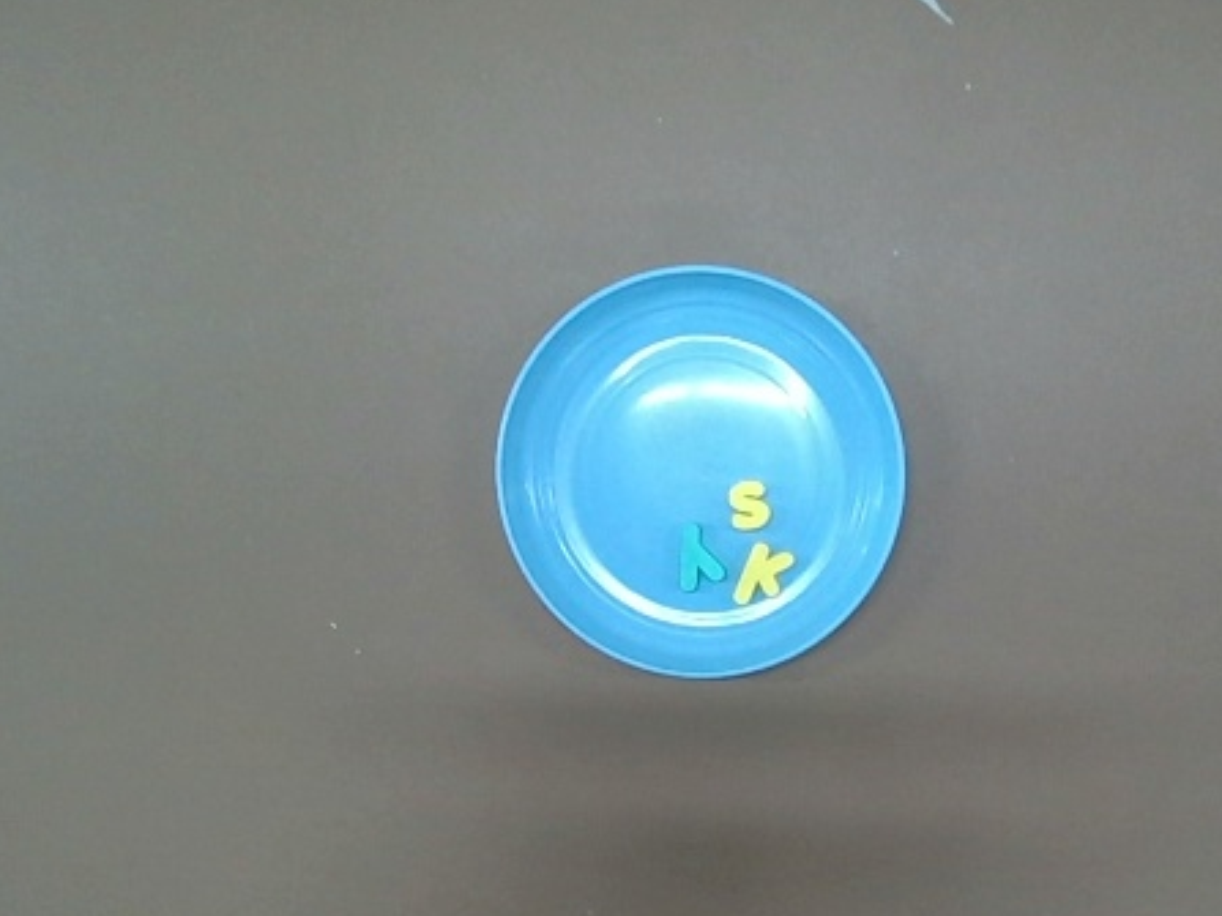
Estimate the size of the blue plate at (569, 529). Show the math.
Physical size ≈ 19.8 cm
Edges: (609, 655), (792, 288)
Apparent size = sqrt((792 - 609)^2 + (655 - 288)^2) = 410 px
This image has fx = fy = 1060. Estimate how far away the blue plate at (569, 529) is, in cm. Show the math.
Depth = focal length * physical size / apparent size = 1060 * 19.8 / 410 = 51.2 cm
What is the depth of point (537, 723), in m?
0.552
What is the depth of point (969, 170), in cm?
51.3
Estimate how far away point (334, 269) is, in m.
0.525
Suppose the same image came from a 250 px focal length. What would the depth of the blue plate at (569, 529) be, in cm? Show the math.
Depth = focal length * physical size / apparent size = 250 * 19.8 / 410 = 12.1 cm
